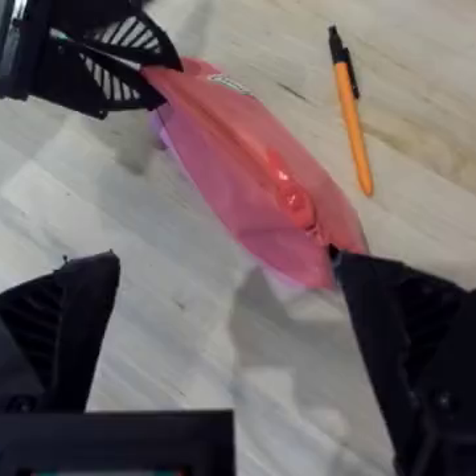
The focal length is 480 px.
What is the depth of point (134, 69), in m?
0.35
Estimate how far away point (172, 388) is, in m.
0.42
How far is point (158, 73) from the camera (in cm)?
34.5
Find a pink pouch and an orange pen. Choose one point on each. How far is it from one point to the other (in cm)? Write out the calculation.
Pink pouch: pixel (275, 197), depth ≈ 32.4 cm
Orange pen: pixel (345, 77), depth ≈ 40.0 cm
Difference across the image ≈ 12.4 cm
Depth difference = 40.0 − 32.4 = 7.6 cm
Straight-line distance = √(difference across the image² + depth difference²) = √(12.4² + 7.6²) = 14.5 cm
